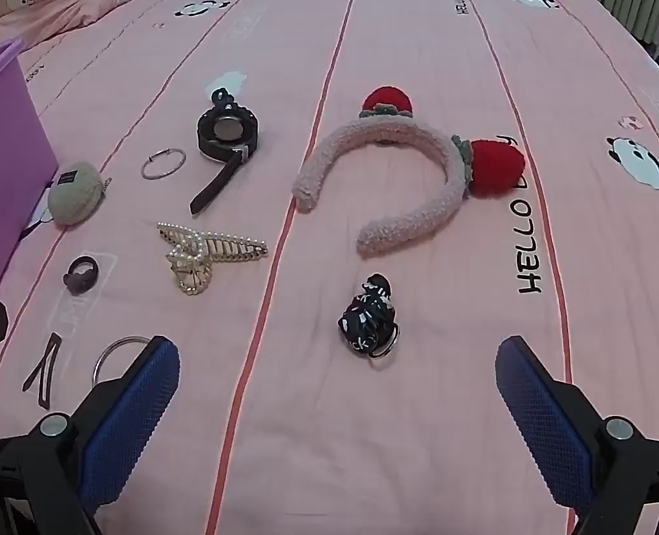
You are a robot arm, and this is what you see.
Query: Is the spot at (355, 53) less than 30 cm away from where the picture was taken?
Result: no
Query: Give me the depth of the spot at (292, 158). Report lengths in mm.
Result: about 402 mm
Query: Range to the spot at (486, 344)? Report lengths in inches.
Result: about 11 in
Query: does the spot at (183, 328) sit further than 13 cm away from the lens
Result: yes
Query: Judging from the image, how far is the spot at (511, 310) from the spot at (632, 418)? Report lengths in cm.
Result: about 14 cm
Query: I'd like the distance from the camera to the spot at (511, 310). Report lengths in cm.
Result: about 30 cm
